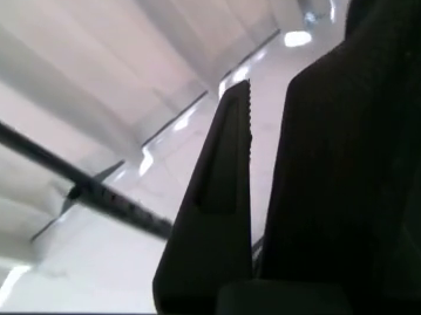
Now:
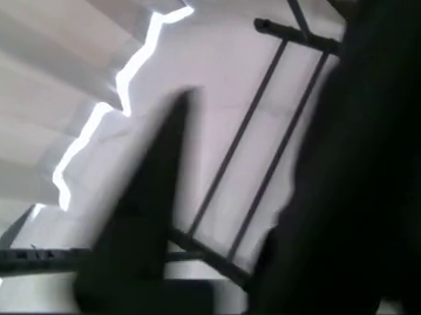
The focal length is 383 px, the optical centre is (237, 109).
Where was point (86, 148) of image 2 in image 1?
[181, 131]
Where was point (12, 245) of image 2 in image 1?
hidden
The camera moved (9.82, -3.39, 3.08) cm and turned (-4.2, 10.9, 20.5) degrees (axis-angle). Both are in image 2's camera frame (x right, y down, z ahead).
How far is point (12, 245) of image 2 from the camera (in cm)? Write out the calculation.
Same point in image 1: hidden, so can't triangulate
Depth by eye ≈ 142.6 cm
